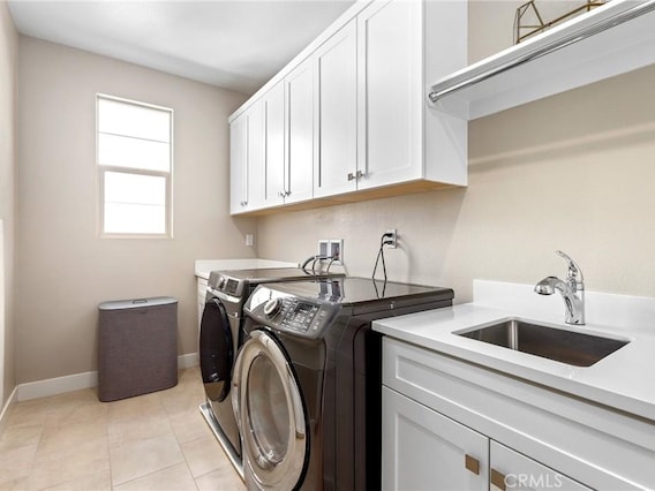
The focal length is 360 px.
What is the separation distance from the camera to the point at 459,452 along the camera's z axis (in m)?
0.97

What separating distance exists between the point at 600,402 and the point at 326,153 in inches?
65.3

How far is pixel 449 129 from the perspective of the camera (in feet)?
5.24

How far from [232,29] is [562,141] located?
2202mm

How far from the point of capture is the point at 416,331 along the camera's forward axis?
3.73ft

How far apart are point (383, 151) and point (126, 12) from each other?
2.00 m

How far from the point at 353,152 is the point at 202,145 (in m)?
2.06

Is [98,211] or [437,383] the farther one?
[98,211]

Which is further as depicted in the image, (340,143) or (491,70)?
(340,143)

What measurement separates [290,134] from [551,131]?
1540 mm

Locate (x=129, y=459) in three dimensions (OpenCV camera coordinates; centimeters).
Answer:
(-105, 114, 191)

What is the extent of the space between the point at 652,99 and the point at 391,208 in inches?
47.0

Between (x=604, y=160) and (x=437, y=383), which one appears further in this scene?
(x=604, y=160)

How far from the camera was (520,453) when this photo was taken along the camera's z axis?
836 mm

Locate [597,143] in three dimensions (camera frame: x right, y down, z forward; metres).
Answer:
(0.98, -0.37, 1.27)

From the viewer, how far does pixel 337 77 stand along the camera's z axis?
1.91m

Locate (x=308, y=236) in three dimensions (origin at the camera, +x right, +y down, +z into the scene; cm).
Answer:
(-15, -7, 287)

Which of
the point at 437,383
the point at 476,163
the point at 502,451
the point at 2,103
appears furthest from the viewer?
the point at 2,103

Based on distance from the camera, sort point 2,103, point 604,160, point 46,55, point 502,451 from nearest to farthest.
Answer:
point 502,451 < point 604,160 < point 2,103 < point 46,55

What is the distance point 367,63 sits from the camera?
171cm

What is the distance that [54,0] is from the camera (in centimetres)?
224

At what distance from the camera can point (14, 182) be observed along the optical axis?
2504mm

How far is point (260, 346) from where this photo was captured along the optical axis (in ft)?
4.75
